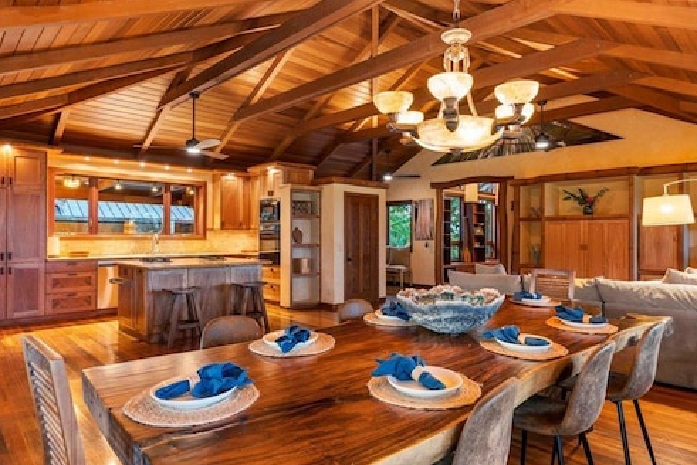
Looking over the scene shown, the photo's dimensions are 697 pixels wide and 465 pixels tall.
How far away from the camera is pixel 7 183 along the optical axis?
6.25 m

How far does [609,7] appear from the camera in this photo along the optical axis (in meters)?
3.00

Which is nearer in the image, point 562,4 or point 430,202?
point 562,4

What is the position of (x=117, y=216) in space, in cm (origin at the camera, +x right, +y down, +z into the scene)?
(-403, -28, 790)

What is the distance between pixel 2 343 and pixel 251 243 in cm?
426

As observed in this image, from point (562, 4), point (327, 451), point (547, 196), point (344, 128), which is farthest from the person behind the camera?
point (344, 128)

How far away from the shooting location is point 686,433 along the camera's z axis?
2741 mm

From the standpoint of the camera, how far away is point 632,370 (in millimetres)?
2062

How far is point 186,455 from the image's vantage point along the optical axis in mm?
1101

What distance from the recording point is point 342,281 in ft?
26.6

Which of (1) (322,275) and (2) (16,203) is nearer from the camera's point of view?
(2) (16,203)

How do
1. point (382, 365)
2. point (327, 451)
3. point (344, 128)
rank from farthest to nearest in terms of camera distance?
point (344, 128), point (382, 365), point (327, 451)

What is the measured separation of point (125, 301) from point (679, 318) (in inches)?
245

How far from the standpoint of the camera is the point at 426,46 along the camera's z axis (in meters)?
4.28

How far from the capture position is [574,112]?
7116mm

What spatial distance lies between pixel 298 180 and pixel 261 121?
4.30 feet

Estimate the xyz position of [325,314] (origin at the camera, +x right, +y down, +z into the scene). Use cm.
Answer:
(-37, 140, 741)

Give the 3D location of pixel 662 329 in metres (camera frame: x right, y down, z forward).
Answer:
(1.65, 0.51, 2.16)

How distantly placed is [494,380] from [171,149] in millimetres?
8204

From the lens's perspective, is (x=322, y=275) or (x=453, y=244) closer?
(x=322, y=275)

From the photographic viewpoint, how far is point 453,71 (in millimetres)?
3036

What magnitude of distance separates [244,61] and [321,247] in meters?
4.11

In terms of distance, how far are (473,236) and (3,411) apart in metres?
9.24
